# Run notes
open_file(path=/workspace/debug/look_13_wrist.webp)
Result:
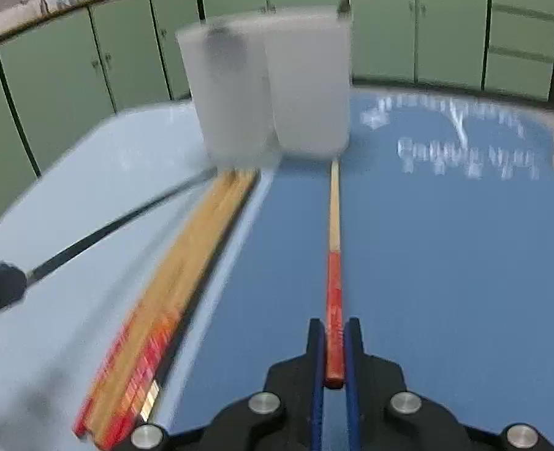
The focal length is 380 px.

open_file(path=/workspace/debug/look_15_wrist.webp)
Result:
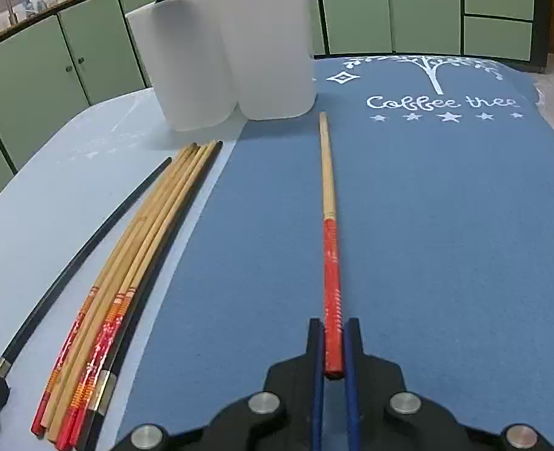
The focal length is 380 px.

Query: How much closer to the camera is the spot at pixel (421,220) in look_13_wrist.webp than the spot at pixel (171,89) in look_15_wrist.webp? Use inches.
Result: 2.5 in
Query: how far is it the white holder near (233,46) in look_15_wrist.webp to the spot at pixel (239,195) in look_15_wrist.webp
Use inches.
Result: About 5.1 in
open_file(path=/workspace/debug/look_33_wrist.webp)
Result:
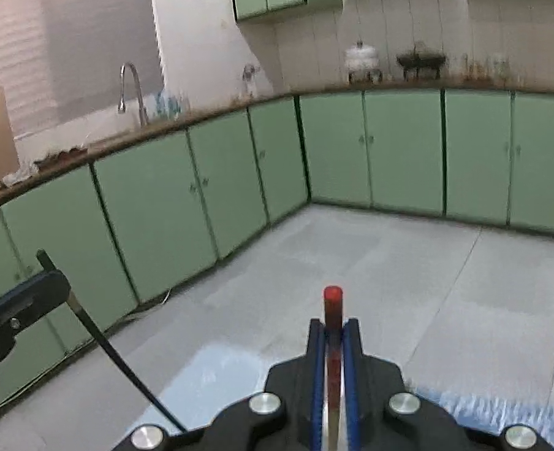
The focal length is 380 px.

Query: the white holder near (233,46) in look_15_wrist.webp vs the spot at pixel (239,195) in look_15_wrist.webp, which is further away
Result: The white holder near (233,46) in look_15_wrist.webp
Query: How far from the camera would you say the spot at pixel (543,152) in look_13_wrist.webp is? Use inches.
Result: About 11.8 in
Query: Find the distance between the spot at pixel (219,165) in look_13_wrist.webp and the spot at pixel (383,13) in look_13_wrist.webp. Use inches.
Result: About 70.4 in
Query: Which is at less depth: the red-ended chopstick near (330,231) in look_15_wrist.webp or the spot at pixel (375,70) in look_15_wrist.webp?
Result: The red-ended chopstick near (330,231) in look_15_wrist.webp
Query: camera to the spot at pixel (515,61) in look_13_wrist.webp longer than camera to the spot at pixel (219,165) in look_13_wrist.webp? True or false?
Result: True
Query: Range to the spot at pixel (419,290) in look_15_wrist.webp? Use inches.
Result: About 6.1 in
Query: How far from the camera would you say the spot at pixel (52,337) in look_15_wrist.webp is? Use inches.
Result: About 7.1 in
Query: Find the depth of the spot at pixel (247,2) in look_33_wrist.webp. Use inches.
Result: About 92.1 in
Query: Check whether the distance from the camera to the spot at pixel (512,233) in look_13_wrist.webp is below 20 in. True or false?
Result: True
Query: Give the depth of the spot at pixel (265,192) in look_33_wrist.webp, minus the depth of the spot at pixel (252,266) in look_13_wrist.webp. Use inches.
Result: 77.5 in
